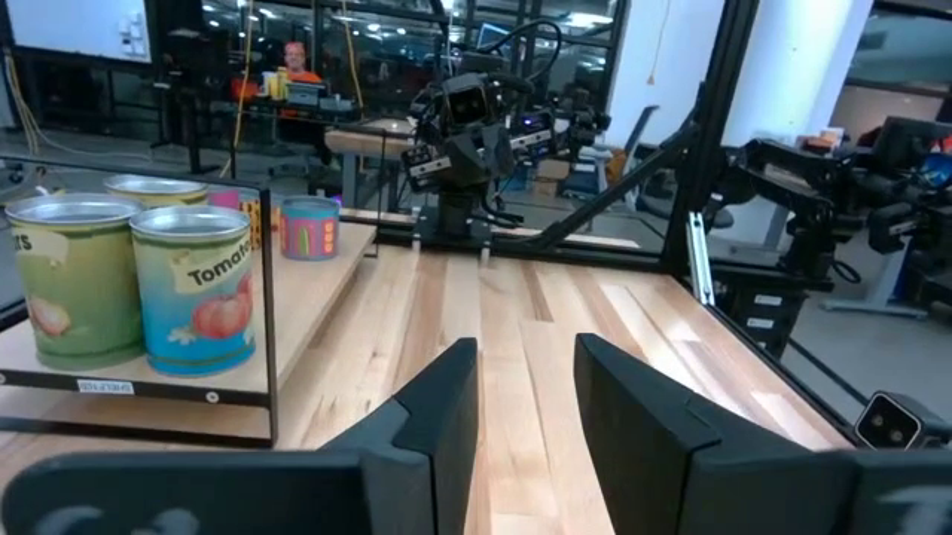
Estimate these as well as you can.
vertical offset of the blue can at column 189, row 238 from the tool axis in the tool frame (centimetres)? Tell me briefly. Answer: It's 2.2 cm down in the gripper's frame.
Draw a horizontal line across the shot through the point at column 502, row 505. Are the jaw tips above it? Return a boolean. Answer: True.
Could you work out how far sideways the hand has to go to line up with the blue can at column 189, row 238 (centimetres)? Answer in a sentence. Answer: I need to move sideways to line up with the blue can at column 189, row 238, and the move is 18.3 cm to the left.
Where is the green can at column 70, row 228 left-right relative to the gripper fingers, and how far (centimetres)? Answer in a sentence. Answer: With respect to the gripper tips, the lateral displacement of the green can at column 70, row 228 is 25.0 cm to the left.
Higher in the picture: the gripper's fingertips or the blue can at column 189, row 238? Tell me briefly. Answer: In the picture, the blue can at column 189, row 238 appears higher than the gripper's fingertips.
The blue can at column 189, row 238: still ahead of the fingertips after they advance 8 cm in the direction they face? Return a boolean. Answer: True
